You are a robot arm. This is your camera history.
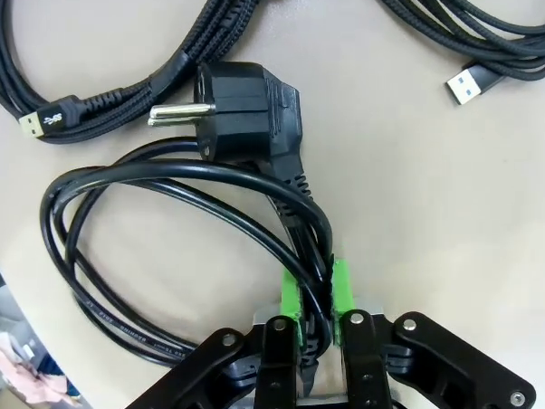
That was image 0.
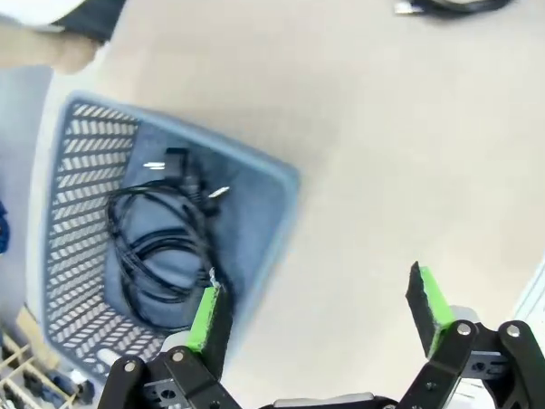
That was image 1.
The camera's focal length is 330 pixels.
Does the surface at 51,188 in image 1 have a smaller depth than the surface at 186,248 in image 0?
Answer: No
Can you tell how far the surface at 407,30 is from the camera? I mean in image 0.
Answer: 116mm
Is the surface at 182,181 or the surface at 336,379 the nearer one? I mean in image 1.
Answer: The surface at 182,181
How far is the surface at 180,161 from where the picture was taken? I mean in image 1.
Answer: 294mm
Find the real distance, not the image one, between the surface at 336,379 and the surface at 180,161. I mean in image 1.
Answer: 324mm
